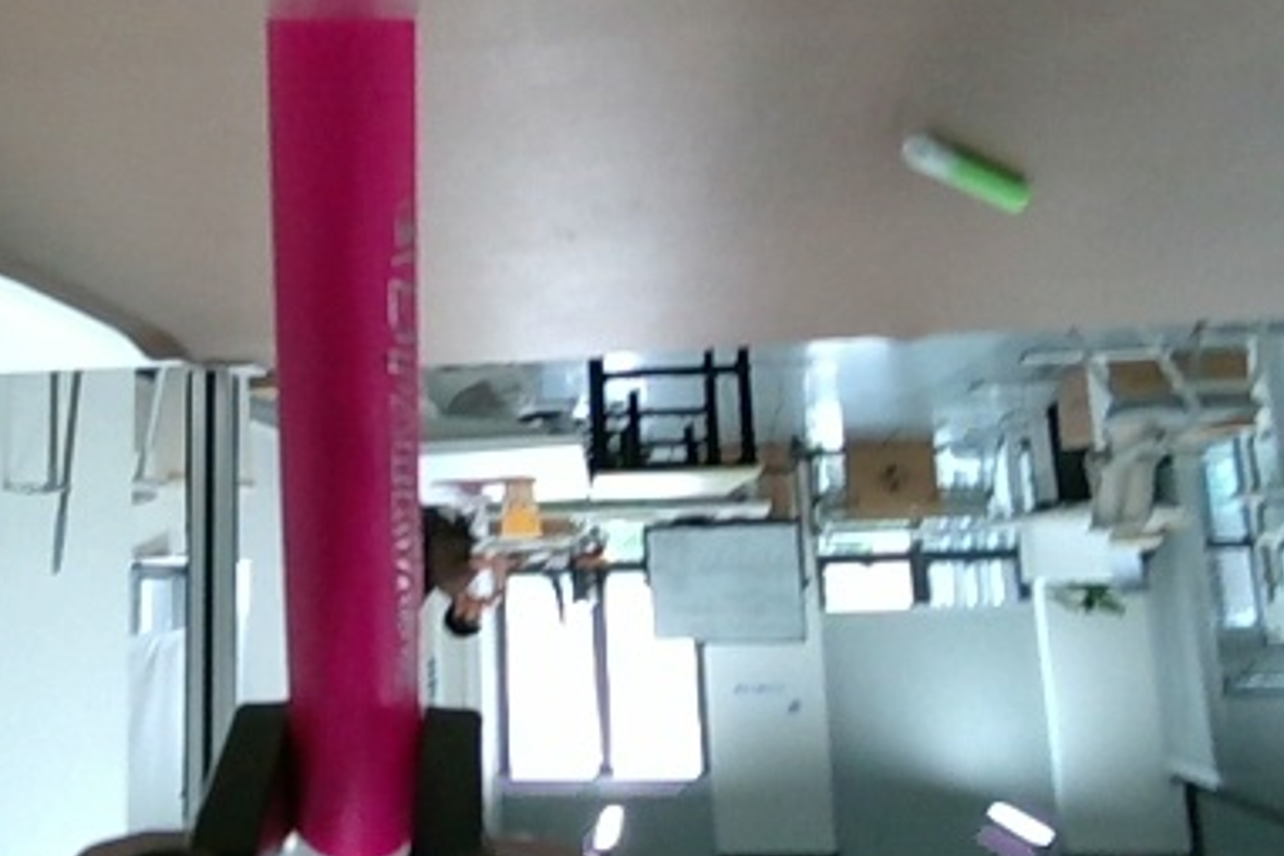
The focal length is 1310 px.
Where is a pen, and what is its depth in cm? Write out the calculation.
Pixel: (345, 345)
Edge pixels: (273, 256), (414, 255)
Apparent span = √((414 - 273)² + (256 - 255)²) = 141 px
Physical span ≈ 1.4 cm
Distance from the camera = focal length × physical span / apparent span = 1310 × 1.4 / 141 = 13.0 cm
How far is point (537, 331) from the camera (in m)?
1.155
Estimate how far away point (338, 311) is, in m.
0.132
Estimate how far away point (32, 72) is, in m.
0.547
